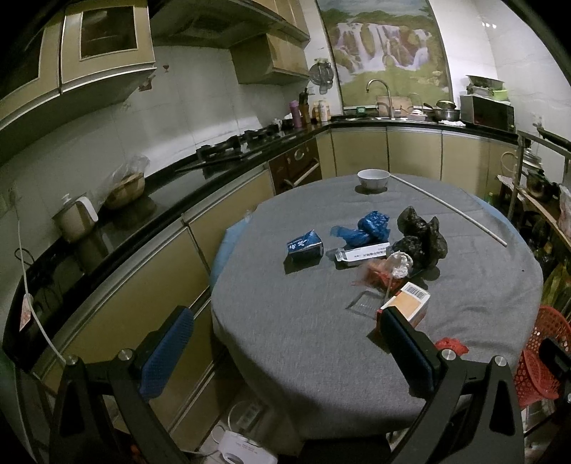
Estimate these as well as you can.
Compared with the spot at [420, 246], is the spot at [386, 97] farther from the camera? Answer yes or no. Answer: Yes
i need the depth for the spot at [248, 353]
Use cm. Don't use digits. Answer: Thirty-one centimetres
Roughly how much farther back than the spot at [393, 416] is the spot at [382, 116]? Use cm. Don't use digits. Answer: One hundred forty-two centimetres
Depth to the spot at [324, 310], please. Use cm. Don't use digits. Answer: Thirty-five centimetres
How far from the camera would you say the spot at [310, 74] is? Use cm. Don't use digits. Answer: One hundred sixty-four centimetres
